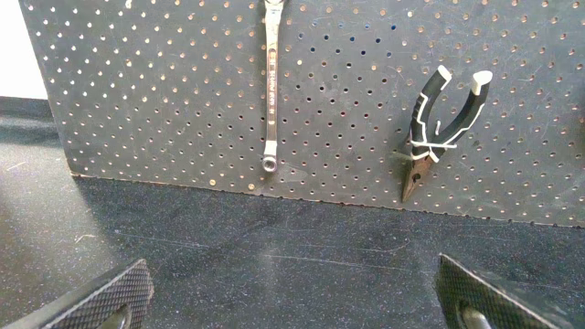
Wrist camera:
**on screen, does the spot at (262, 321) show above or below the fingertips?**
below

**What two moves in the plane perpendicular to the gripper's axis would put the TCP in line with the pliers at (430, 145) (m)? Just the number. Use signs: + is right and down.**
(0.133, 0.042)

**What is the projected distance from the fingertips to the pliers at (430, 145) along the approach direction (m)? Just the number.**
0.217

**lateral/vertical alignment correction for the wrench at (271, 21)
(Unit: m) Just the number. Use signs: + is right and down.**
(-0.031, -0.071)

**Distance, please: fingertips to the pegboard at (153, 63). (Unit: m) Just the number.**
0.319

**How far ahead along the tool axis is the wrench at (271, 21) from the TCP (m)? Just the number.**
0.250

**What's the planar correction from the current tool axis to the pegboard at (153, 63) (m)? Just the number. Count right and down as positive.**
(-0.169, -0.028)

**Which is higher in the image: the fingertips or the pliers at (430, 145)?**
the pliers at (430, 145)

